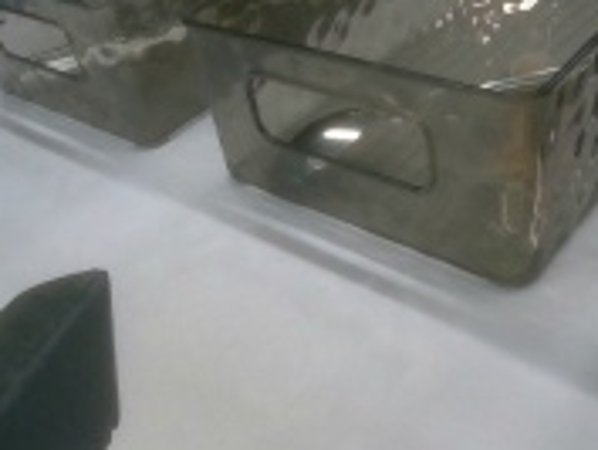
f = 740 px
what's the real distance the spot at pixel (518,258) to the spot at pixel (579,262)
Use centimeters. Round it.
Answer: Approximately 3 cm
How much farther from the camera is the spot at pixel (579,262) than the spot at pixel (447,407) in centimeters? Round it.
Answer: Approximately 4 cm
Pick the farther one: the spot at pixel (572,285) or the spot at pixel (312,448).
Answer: The spot at pixel (572,285)
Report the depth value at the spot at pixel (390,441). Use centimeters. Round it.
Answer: Approximately 21 cm
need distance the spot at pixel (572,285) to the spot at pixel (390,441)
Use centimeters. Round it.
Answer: Approximately 9 cm
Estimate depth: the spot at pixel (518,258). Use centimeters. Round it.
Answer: Approximately 25 cm
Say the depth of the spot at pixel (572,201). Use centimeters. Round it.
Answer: Approximately 26 cm
